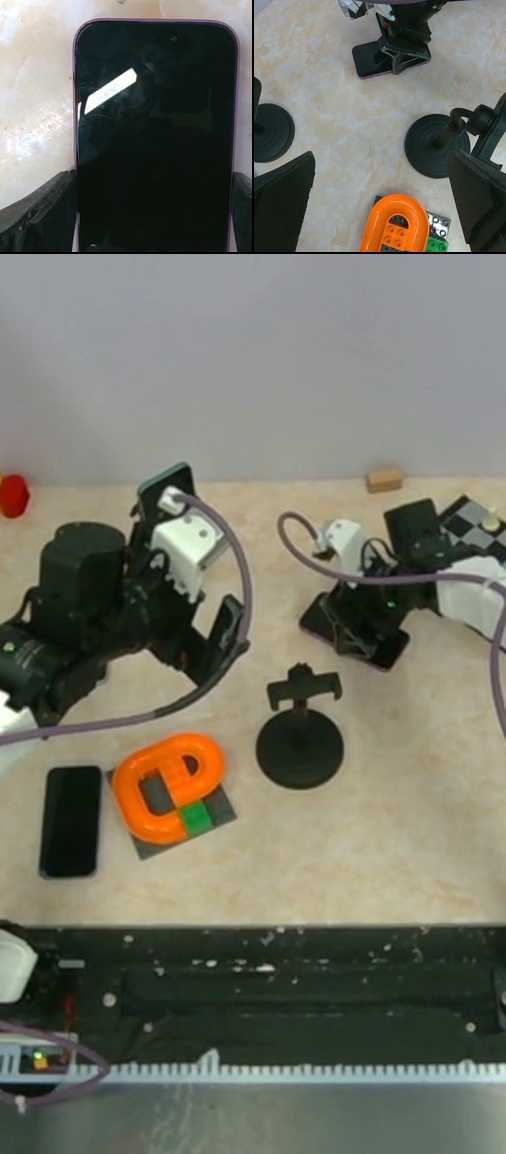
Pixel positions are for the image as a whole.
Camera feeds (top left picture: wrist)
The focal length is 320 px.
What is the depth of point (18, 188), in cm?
15.3
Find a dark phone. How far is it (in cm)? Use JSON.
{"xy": [156, 141], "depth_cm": 14.6}
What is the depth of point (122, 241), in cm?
15.3
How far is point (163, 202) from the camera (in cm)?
15.0
